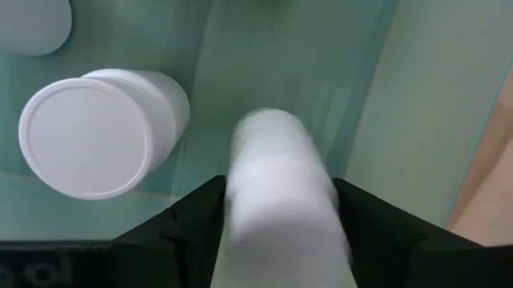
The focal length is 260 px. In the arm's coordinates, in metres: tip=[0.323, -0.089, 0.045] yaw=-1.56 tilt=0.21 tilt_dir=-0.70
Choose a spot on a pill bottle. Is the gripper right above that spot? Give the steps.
Pill bottle: at (280, 201)
Going straight down, the gripper lands at: (282, 191)
Gap right in the image ≈ -0.007 m
Gap up in the image ≈ 0.009 m, ignoring height (the point only appears below the landing spot because of the viewpoint)
Image right, in the arm's axes = (cos(yaw), sin(yaw)) = (cos(-1.56), sin(-1.56)) = (0.011, -1.000)
Image up, in the arm's axes = (-sin(yaw), cos(yaw)) = (1.000, 0.011)
Move = gap right · image right + gap up · image up = -0.007 · (0.011, -1.000) + 0.009 · (1.000, 0.011) = (0.009, 0.007) m
Goal = tip + move = (0.323, -0.089) + (0.009, 0.007) = (0.332, -0.082) m
Distance to move = √(0.009² + 0.007²) = 0.011 m
Lined up (within 0.02 m)? 0.011 < 0.02, so yes
